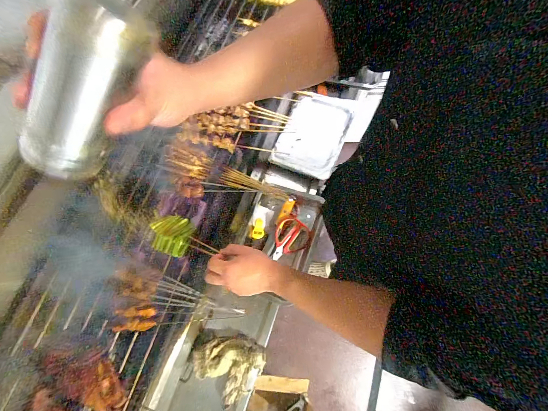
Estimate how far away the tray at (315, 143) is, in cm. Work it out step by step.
Opposite edges: (324, 100), (296, 172)
Real span ≈ 24.5 cm
Span in pixels = sqrt((324 - 296)^2 + (172 - 100)^2) = 77 px
Focal length ≈ 270 px
Distance from the camera = focal length * real span / span in pixels = 270 * 24.5 / 77 = 85.9 cm
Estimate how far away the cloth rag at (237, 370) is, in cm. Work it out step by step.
Opposite edges: (191, 361), (266, 361)
Real span ≈ 18.6 cm
Span in pixels = 266 - 191 = 75 px
Distance from the camera = focal length * real span / span in pixels = 270 * 18.6 / 75 = 67.0 cm
